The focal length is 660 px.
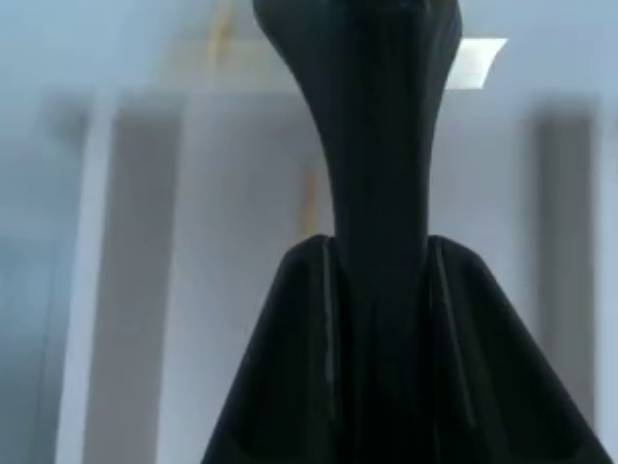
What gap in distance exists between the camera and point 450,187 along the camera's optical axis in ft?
1.810

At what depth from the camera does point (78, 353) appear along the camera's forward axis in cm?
43.1

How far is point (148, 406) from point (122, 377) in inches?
2.25

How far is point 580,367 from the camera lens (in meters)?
0.438

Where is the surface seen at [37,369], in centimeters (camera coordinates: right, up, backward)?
(-38.9, -19.9, -95.4)

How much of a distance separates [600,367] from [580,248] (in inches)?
3.36

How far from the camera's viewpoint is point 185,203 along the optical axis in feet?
1.840

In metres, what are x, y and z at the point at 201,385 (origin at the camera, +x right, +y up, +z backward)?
(-0.091, -0.131, -0.560)

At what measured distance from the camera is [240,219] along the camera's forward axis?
0.573 meters

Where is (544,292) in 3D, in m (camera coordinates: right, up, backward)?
(0.189, -0.049, -0.525)

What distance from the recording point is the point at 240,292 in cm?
57.6

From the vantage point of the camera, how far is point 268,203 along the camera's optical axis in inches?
22.38

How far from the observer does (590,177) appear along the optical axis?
1.392ft

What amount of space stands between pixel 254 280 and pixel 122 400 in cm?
15.2

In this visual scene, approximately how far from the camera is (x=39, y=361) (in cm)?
95.6
